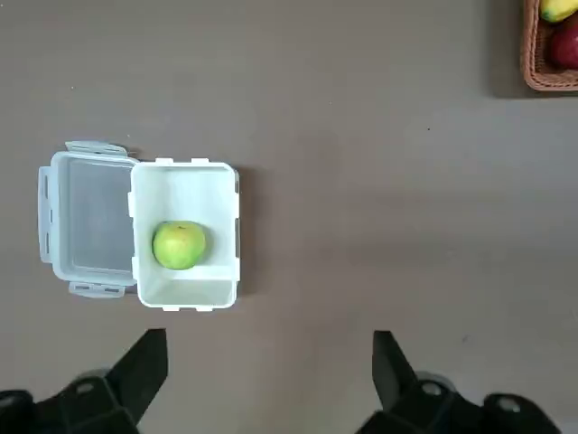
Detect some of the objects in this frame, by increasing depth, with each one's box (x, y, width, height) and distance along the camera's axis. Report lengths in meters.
- green apple: [153, 221, 53, 49]; 0.538 m
- brown wicker basket: [522, 0, 56, 91]; 0.561 m
- white plastic container: [128, 158, 112, 153]; 0.606 m
- white plastic container: [38, 142, 99, 156]; 0.617 m

